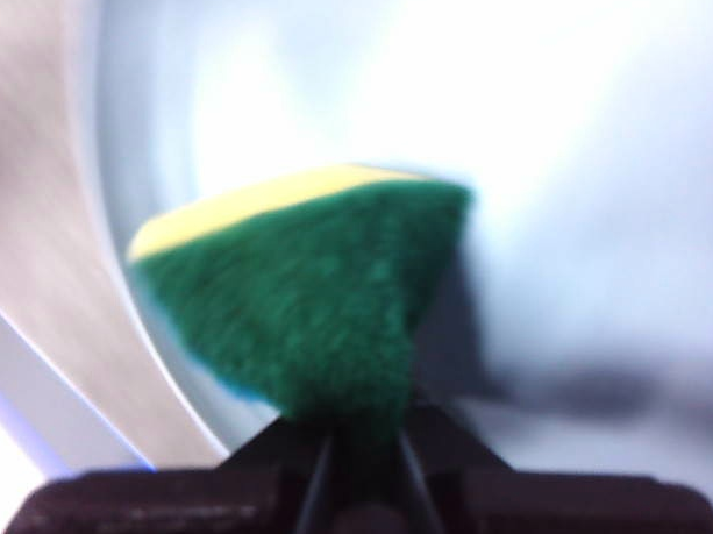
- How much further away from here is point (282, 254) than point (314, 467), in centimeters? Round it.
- Subtracting the depth of point (314, 467) from that of point (282, 254) gives 5cm.
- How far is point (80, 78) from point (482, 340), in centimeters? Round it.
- The straight-line distance between point (80, 78) and point (482, 340) is 18cm.
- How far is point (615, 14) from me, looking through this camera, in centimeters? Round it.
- The estimated depth of point (615, 14) from the camera is 11cm.
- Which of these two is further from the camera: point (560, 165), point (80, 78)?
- Between point (80, 78) and point (560, 165), the one that lies farther from the camera is point (80, 78).
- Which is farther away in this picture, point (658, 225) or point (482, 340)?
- Checking point (658, 225) against point (482, 340), the farther from the camera turns out to be point (482, 340).
